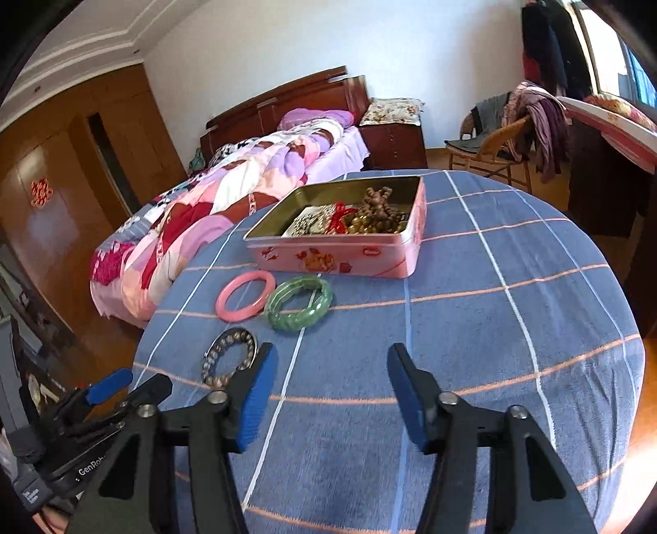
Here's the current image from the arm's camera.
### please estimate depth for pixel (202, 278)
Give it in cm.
Around 32.9 centimeters.

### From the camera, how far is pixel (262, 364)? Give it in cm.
About 9.3 centimeters.

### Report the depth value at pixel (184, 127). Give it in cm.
It's 246.8 centimeters away.

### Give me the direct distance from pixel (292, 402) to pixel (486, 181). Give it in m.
Looks like 0.380 meters.

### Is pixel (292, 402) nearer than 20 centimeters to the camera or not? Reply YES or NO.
YES

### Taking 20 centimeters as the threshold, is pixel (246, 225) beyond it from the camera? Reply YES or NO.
YES

